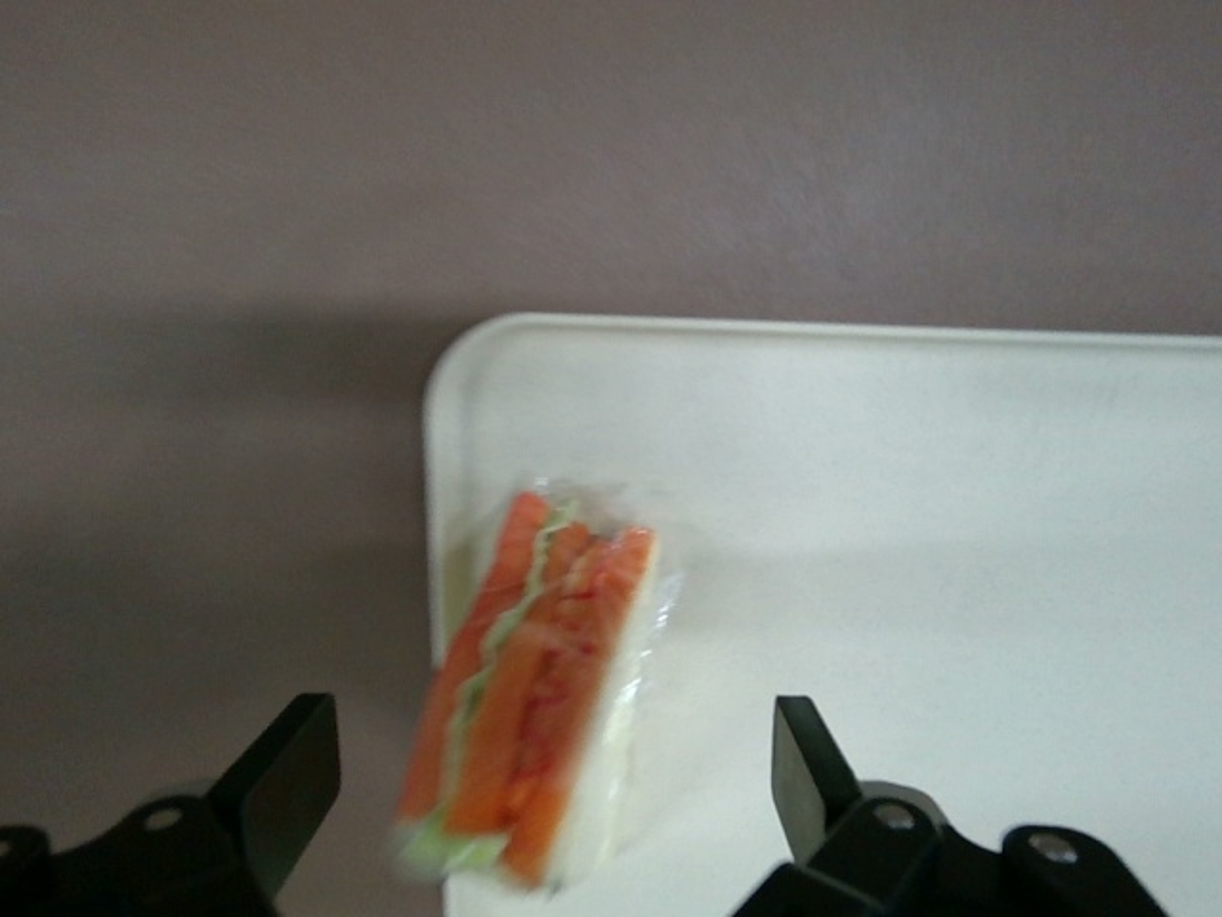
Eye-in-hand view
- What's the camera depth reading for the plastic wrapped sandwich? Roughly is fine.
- 7 inches.
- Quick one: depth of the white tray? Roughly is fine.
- 11 inches.
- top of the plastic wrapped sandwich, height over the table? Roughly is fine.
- 4 inches.
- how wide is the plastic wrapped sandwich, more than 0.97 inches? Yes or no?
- Yes.
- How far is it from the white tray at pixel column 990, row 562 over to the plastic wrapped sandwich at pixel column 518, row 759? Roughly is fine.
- 7 inches.
